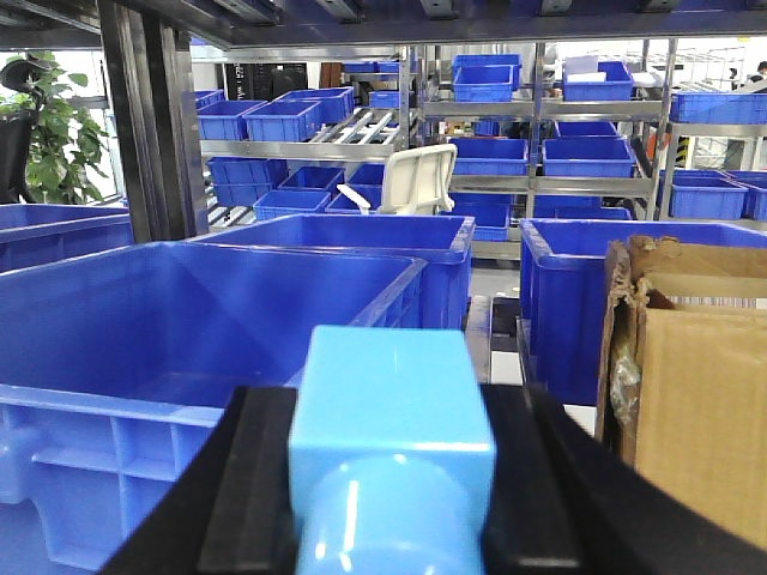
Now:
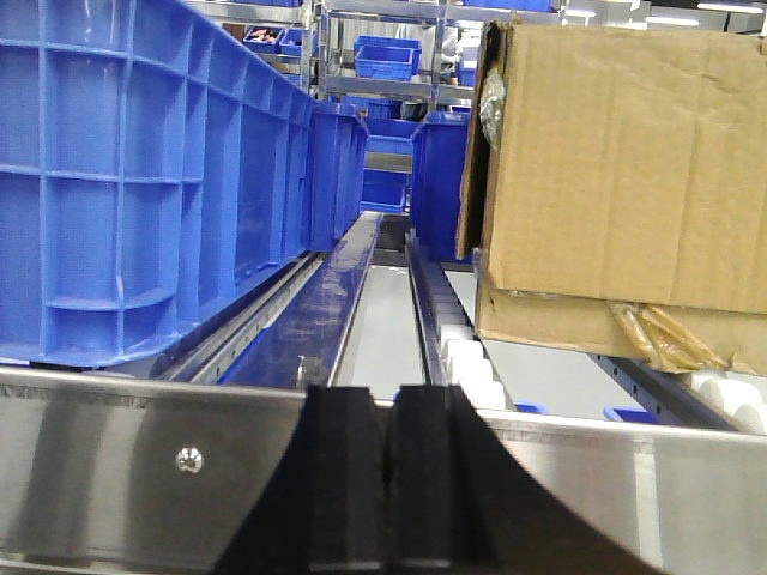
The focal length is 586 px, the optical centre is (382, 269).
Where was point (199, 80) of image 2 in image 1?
hidden
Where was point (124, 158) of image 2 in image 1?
hidden
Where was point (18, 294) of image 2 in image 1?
out of view
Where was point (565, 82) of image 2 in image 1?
[710, 375]
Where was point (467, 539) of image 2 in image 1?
on the gripper
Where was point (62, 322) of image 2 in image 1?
out of view
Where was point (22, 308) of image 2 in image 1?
out of view
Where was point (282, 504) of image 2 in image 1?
on the gripper
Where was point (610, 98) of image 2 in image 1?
out of view
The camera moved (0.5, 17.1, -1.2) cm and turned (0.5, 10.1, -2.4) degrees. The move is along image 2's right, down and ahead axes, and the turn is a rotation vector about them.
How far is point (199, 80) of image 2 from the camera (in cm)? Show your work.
In image 1: hidden, so can't triangulate
Depth by eye ≈ 28.5 cm
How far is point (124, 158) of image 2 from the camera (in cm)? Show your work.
In image 1: hidden, so can't triangulate
Depth by eye ≈ 24.9 cm
